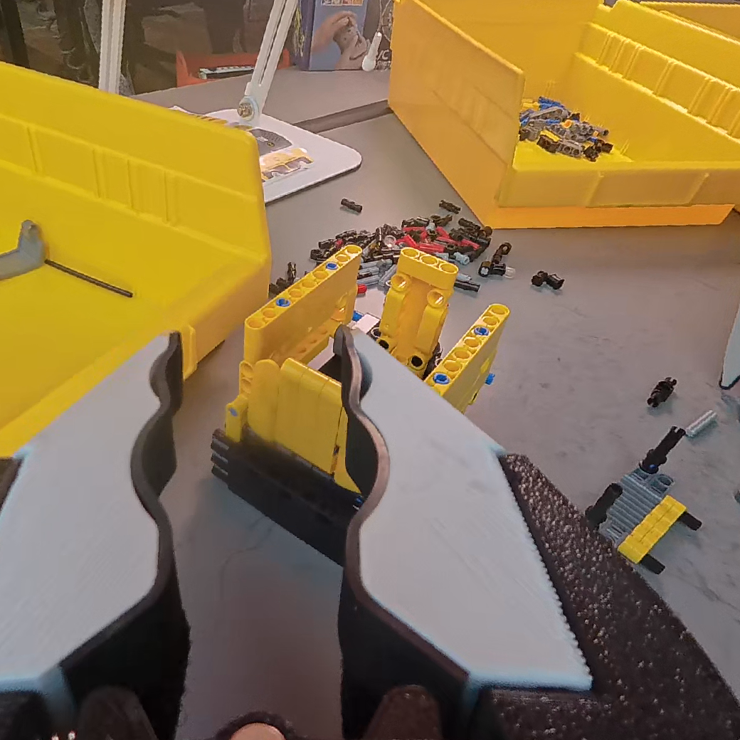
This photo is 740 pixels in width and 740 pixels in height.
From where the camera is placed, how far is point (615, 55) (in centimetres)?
59.7

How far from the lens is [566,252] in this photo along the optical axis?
0.42m

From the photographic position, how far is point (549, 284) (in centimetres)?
38.9

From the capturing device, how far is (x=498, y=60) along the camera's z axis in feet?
1.27

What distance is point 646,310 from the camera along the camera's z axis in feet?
1.26

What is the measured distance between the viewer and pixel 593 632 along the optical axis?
2.83 inches

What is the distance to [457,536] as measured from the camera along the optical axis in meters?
0.08

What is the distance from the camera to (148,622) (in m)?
0.06

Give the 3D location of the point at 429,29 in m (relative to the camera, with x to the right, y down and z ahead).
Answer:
(0.040, -0.270, 0.487)

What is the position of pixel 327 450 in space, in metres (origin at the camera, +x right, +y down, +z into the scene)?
(-0.016, 0.028, 0.192)

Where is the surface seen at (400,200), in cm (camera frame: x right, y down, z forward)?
(1.7, -12.8, 45.6)

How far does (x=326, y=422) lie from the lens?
0.18m
